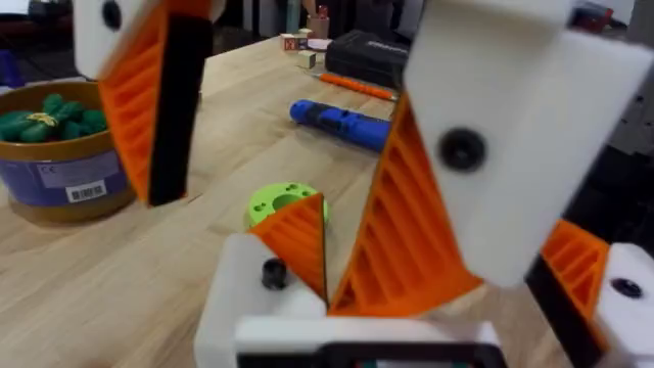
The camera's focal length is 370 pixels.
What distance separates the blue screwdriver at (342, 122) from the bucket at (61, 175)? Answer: 35.9cm
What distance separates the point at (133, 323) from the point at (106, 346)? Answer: 2.3cm
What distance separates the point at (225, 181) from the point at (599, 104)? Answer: 42.6cm
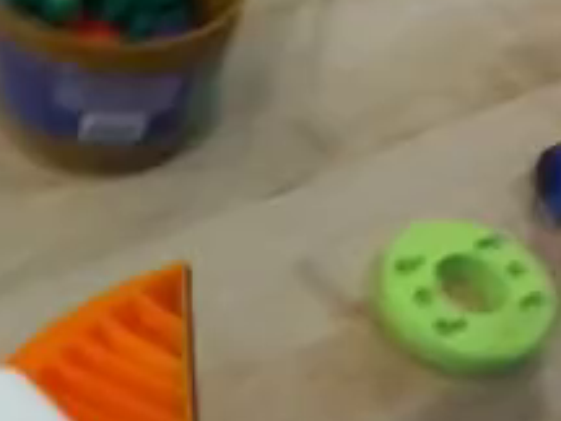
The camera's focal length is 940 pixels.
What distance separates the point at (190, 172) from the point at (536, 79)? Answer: 25.5cm
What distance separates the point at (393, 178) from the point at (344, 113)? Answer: 5.7cm
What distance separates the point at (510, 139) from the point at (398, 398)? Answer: 21.2cm
